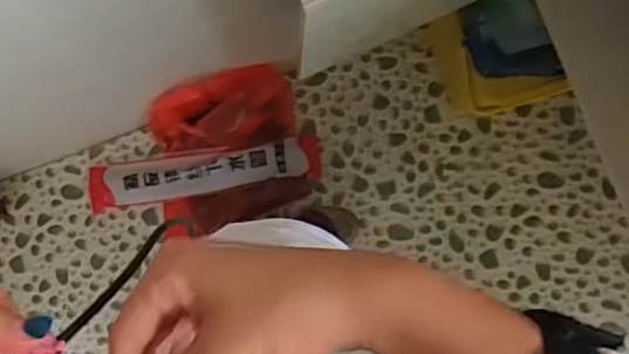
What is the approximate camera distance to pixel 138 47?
3.076ft

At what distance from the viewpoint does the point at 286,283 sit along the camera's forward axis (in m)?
0.249

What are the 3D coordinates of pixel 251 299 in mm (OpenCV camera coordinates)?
(-24, 46, 250)

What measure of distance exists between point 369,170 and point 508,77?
1.099ft

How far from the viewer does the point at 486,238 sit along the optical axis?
1.304m

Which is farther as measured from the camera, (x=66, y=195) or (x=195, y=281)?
(x=66, y=195)

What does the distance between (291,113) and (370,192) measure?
0.715 ft

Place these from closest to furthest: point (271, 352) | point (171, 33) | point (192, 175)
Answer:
point (271, 352) < point (171, 33) < point (192, 175)

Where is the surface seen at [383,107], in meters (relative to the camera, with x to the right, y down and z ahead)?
(0.128, -0.134, 1.303)

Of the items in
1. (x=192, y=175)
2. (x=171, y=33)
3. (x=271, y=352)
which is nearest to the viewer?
(x=271, y=352)

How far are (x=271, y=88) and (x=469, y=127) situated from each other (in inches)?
15.08

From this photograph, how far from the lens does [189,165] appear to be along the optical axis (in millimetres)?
1249

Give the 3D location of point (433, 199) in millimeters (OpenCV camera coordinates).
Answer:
(220, 43, 1306)

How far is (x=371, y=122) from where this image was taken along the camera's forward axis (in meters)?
1.303

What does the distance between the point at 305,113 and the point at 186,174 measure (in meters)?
0.263

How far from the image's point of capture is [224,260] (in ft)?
0.833

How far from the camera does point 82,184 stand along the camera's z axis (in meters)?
1.268

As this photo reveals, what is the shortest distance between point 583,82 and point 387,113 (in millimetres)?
350

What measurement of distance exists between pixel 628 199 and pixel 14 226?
3.528ft

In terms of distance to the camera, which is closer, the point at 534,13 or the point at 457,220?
the point at 534,13

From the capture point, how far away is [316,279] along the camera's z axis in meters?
0.250

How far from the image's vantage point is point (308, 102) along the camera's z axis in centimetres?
130.2

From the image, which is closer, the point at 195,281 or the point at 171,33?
the point at 195,281
